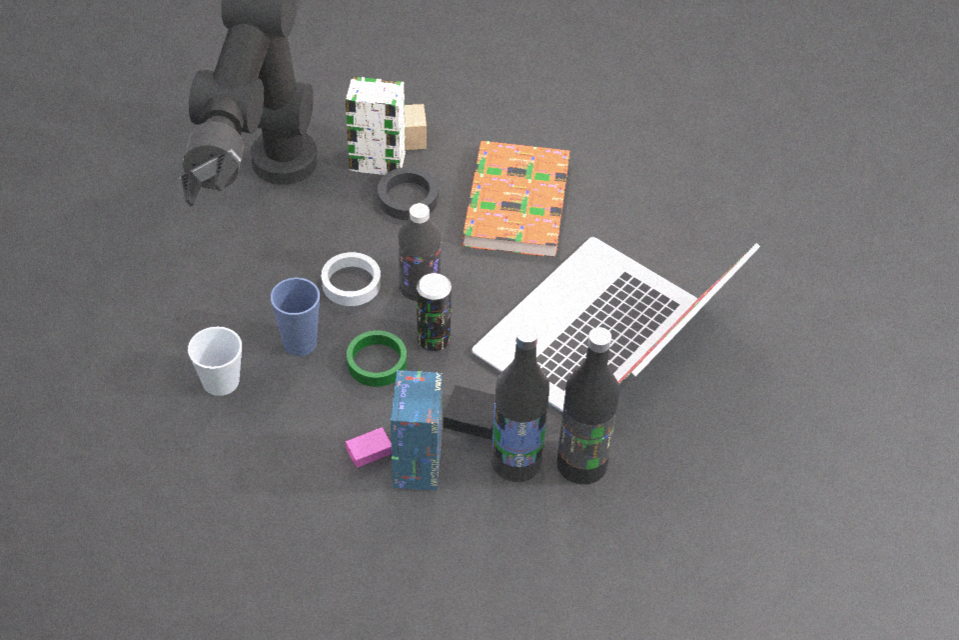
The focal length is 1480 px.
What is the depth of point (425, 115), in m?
2.623
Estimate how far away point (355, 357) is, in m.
2.341
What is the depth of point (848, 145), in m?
2.685
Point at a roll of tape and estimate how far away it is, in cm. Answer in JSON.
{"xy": [402, 178], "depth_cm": 258.2}
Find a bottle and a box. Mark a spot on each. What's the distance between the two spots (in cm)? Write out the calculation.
Bottle: pixel (520, 412), depth ~ 206.6 cm
Box: pixel (471, 412), depth ~ 224.4 cm
Difference in the image plane ~ 7.1 cm
Depth difference = 224.4 - 206.6 = 17.8 cm
Total distance = sqrt(difference in the image plane**2 + depth difference**2) = sqrt(7.1**2 + 17.8**2) = 19.2 cm
